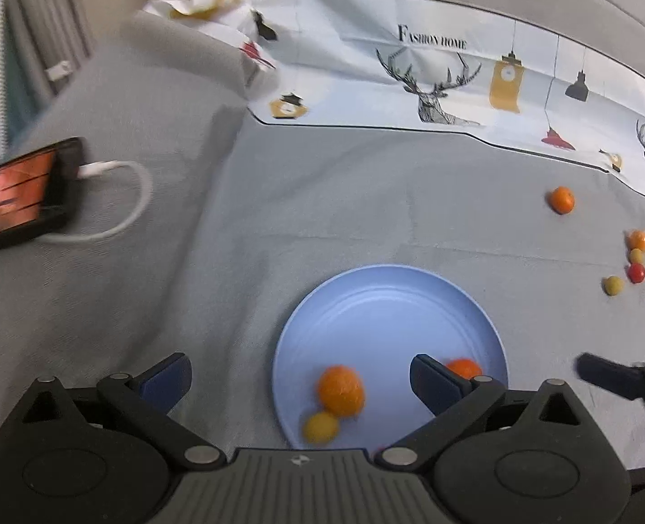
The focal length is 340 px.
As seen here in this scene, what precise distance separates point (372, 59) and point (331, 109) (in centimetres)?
11.9

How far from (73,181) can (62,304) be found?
71mm

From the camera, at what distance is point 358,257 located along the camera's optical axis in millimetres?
325

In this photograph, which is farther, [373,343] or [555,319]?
[555,319]

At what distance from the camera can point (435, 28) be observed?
42.2cm

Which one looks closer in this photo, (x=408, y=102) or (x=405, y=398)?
(x=405, y=398)

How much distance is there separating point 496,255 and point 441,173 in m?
0.13

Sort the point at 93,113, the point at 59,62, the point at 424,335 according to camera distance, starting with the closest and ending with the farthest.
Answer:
the point at 93,113
the point at 424,335
the point at 59,62

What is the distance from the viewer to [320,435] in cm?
21.3

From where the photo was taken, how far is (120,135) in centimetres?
20.6

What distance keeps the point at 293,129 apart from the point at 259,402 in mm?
355

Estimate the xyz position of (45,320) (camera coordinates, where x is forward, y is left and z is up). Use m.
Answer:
(0.130, 0.145, -0.029)

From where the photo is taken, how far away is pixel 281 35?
1.403 feet

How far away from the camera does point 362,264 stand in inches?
12.62

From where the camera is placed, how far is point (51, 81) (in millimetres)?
441

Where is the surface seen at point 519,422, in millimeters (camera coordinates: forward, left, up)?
(66, -49, -39)

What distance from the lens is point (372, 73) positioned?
491 millimetres

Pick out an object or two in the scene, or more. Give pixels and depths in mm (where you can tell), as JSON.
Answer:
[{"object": "yellow-green fruit", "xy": [614, 285]}, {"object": "blue plate", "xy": [385, 299], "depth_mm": 290}, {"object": "grey cloth", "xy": [222, 245], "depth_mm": 323}, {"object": "white cable", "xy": [147, 188]}, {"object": "printed sheet", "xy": [448, 86], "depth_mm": 499}, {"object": "lone orange", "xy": [562, 200], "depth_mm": 371}]
